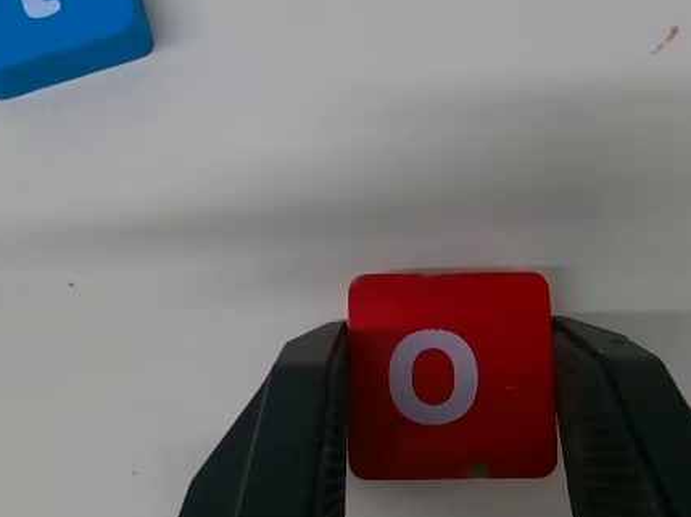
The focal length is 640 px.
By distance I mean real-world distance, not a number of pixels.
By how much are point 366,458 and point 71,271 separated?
0.202 ft

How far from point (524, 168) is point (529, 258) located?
0.053 ft

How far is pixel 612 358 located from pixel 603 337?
10mm

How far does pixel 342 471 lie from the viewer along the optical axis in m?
0.079

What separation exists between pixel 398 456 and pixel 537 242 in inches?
1.77

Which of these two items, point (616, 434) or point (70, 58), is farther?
point (70, 58)

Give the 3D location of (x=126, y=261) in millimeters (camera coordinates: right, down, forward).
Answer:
(-38, 1, 113)

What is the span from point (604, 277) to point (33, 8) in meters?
0.108

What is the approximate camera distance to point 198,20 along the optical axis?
120 mm

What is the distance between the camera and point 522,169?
0.111 metres

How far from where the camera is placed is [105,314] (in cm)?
11.2

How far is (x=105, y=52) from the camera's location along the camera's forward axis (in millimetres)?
114

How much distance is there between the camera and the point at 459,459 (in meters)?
0.089

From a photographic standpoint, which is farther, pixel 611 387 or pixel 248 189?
pixel 248 189

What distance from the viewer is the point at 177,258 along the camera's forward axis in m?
0.113

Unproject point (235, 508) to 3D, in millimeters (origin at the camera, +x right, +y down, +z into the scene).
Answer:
(-11, 24, 61)

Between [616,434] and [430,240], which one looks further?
[430,240]

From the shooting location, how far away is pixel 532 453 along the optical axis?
3.47 inches

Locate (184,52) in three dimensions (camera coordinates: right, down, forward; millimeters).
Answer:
(-29, -38, 119)

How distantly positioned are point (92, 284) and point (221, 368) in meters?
0.027

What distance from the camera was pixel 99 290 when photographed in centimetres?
11.2
